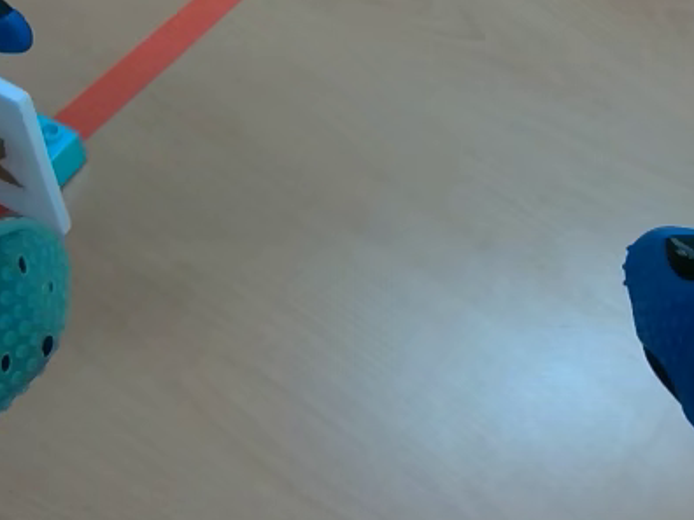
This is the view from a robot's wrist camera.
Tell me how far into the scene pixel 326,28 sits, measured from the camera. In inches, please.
approximately 15.1 in

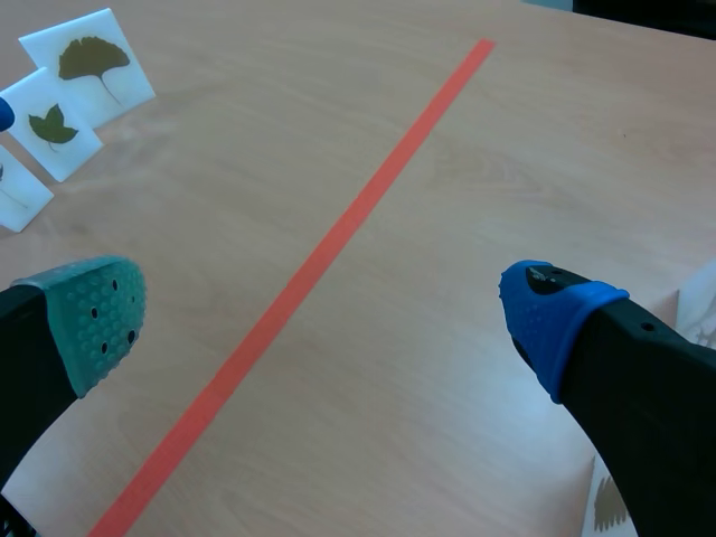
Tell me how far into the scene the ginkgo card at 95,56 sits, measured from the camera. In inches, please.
approximately 17.6 in

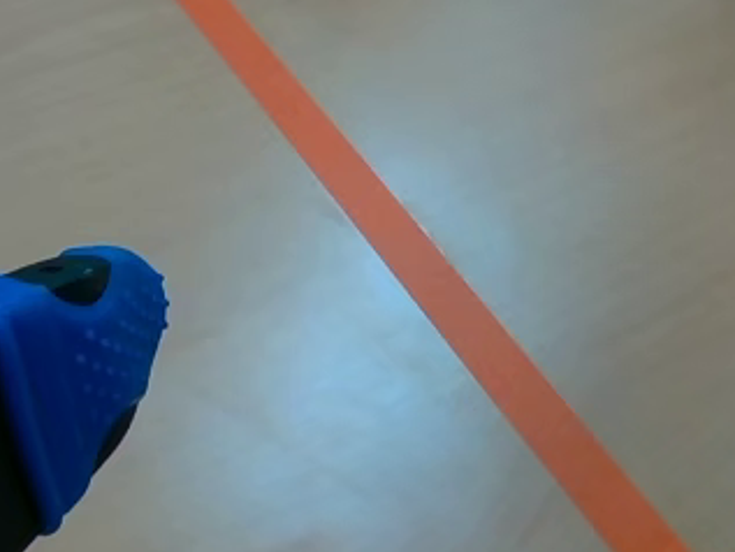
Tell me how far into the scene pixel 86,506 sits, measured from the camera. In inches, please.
approximately 10.4 in

